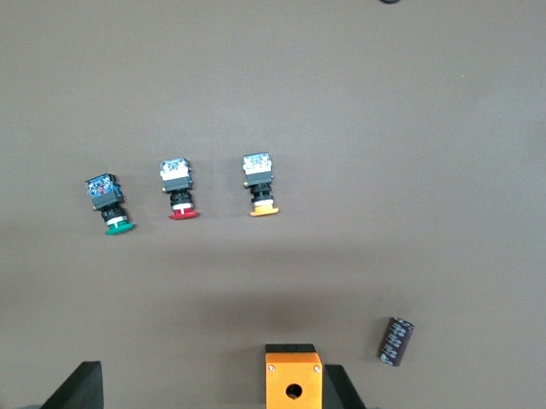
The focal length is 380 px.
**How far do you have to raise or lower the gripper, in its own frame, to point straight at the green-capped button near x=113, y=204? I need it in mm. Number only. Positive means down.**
-61

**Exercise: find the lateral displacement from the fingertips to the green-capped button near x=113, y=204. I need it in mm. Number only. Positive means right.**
-158

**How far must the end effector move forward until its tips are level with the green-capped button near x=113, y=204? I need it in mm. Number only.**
356

